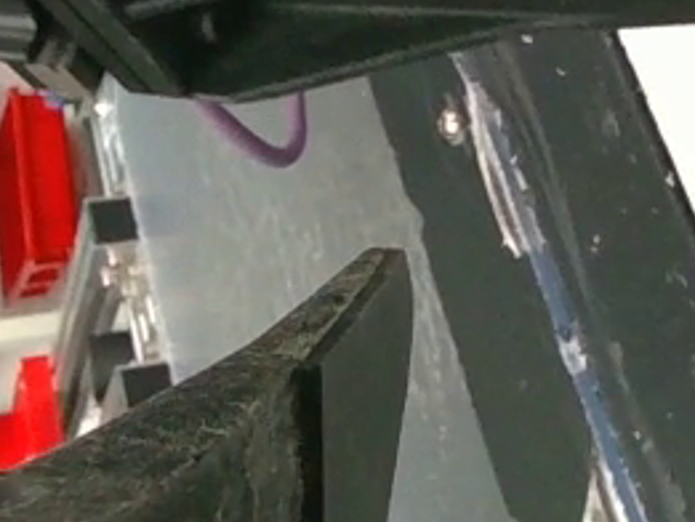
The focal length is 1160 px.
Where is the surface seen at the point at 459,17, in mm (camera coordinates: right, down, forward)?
(16, -35, 165)

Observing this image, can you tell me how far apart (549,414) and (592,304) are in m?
0.041

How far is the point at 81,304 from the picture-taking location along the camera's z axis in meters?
0.870

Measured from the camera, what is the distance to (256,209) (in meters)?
0.548

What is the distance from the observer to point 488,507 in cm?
35.9

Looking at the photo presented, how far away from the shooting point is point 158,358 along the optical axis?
76.9 centimetres

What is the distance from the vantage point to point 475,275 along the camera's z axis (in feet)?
1.141

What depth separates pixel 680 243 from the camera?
0.835 ft

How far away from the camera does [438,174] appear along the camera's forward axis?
36.2 cm

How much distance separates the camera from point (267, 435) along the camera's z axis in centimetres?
9.2

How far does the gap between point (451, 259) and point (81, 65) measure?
0.204m

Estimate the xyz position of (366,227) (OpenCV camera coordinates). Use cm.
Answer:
(0.8, -1.2, 42.4)

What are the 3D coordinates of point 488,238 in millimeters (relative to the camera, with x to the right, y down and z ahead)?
(41, -6, 335)

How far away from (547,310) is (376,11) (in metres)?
0.155

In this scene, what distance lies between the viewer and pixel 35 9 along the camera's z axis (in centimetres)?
16.6

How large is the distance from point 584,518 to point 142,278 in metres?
0.523
